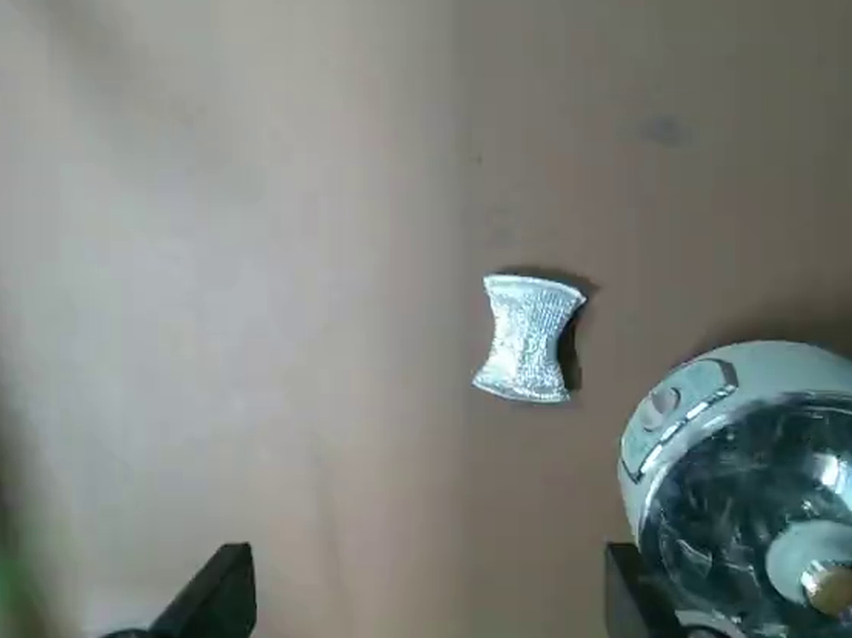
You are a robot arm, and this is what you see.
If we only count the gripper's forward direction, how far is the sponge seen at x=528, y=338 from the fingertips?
399 mm
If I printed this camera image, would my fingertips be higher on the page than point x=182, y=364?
no
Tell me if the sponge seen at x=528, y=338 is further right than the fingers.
yes
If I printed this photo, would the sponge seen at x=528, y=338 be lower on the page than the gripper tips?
no
